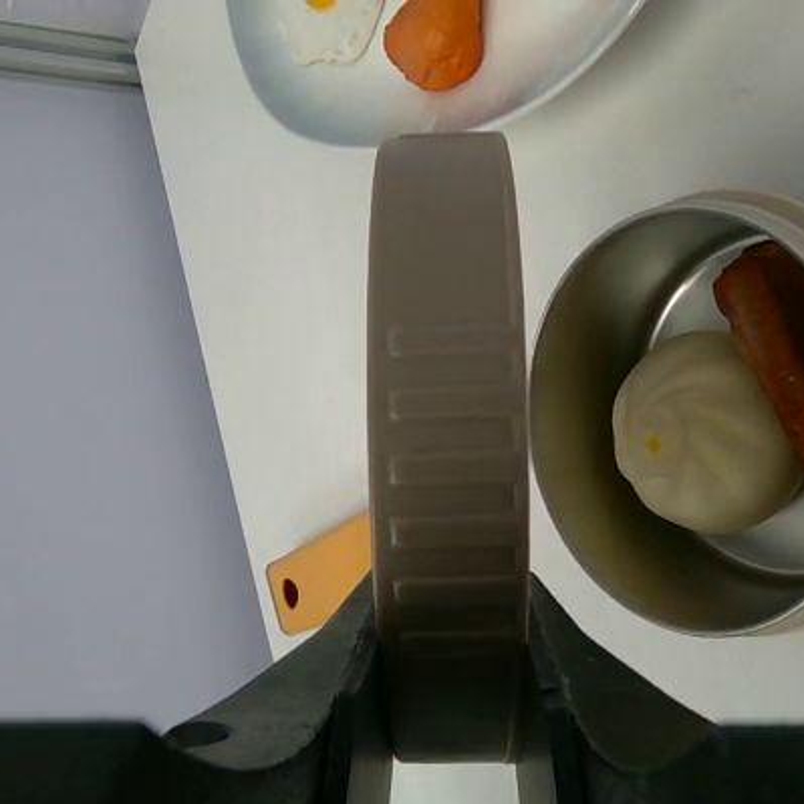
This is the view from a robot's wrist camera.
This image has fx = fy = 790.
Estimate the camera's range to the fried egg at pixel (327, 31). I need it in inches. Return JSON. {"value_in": 14.7}
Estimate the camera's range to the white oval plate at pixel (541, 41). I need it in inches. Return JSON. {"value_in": 10.8}
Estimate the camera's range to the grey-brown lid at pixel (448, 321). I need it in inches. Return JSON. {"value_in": 4.1}
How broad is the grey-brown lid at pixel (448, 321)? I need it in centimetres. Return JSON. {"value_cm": 2.1}
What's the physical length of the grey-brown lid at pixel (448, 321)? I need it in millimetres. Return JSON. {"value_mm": 94}
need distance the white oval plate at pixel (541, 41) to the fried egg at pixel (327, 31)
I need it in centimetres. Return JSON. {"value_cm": 14.9}
